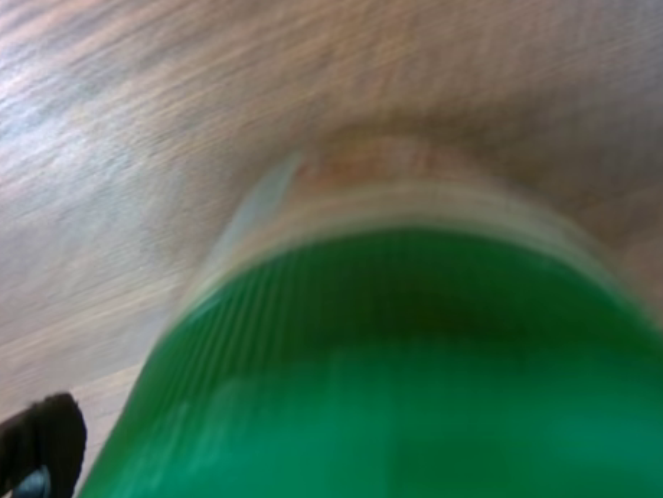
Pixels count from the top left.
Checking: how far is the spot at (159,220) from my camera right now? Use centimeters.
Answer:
about 11.4 centimeters
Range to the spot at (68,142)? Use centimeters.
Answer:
about 10.7 centimeters
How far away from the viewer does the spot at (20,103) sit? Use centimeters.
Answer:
about 10.4 centimeters
